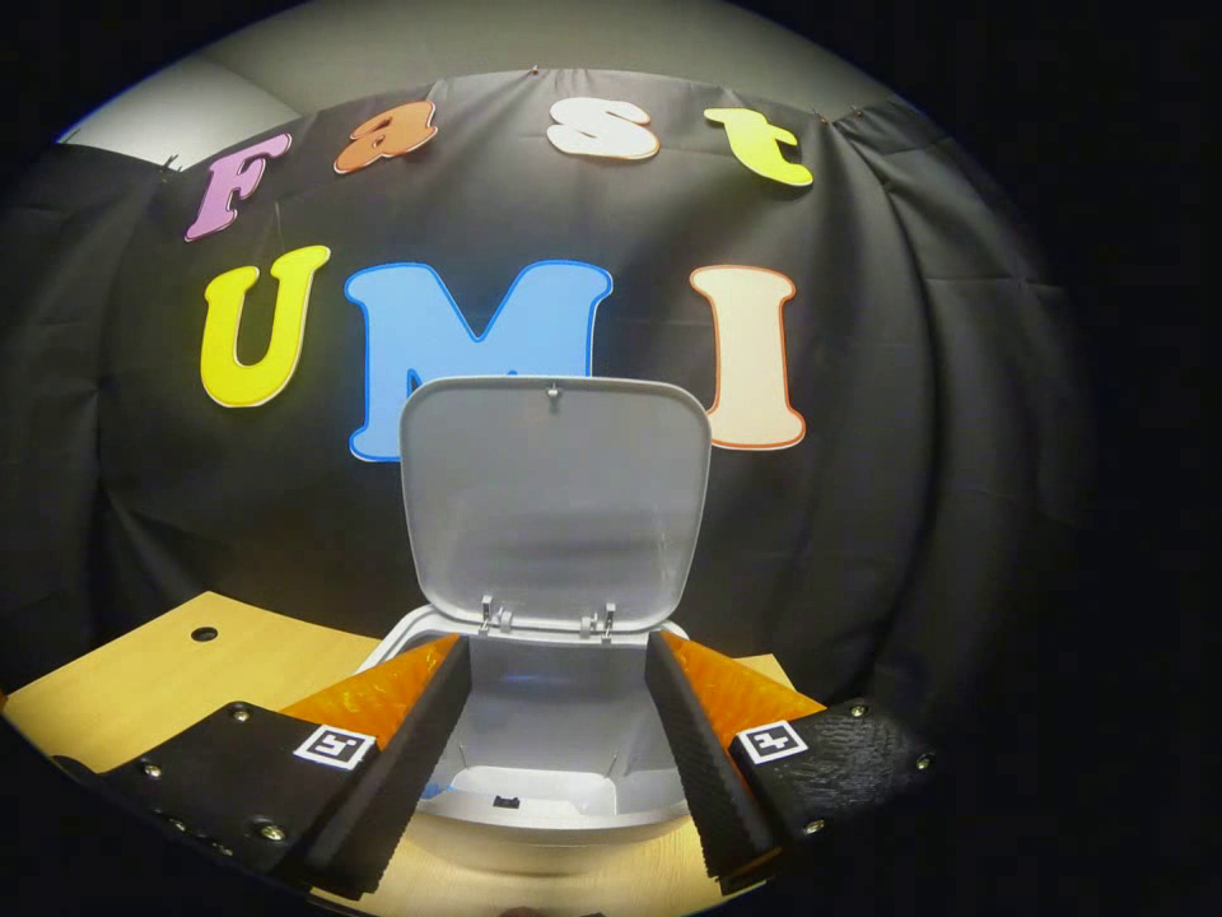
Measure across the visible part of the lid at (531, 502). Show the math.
True size: about 20.1 cm
Edge pixels: (405, 500), (701, 506)
Apparent size = sqrt((701 - 405)^2 + (506 - 500)^2) = 296 px
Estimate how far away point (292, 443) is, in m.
0.521
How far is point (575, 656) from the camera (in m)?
0.279
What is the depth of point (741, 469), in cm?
51.7
